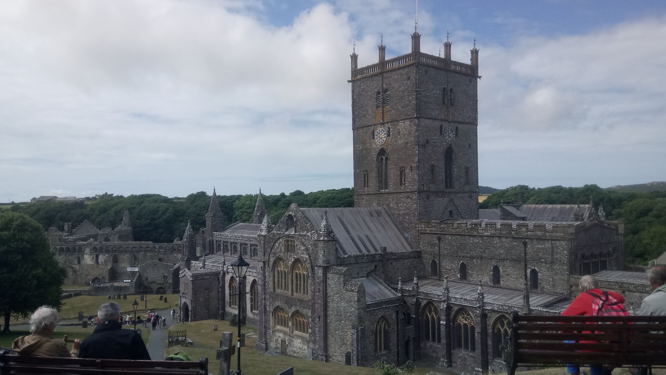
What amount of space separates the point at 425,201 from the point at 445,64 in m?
11.1

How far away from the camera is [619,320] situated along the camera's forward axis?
7811mm

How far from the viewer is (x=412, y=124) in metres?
35.6

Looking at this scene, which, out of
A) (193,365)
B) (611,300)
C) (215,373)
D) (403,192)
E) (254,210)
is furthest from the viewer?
(254,210)

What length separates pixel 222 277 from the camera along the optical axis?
4990 centimetres

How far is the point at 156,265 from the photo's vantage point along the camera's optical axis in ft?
213

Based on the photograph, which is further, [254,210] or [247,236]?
[254,210]

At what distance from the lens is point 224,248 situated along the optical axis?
61.7 m

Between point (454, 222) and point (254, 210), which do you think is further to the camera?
point (254, 210)

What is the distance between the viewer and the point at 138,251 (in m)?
75.1

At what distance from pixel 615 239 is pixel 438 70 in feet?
56.9

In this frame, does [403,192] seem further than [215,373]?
Yes

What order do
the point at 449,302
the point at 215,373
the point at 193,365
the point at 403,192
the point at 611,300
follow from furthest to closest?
1. the point at 403,192
2. the point at 449,302
3. the point at 215,373
4. the point at 611,300
5. the point at 193,365

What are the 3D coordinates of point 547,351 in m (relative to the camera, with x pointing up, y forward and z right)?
(-2.80, 8.01, 3.66)

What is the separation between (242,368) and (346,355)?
6402 mm

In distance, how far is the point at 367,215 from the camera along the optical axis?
3582cm

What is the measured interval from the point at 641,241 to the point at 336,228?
148 ft

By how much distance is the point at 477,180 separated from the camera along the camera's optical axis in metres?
39.1

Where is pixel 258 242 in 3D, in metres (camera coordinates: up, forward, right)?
(-4.17, 35.40, -5.65)

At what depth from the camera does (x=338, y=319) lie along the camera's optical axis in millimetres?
29273

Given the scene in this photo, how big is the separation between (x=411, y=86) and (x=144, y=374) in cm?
3183

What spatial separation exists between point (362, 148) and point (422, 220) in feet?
26.9

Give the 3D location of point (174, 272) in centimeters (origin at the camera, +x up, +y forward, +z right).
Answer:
(-1210, 6566, -2254)
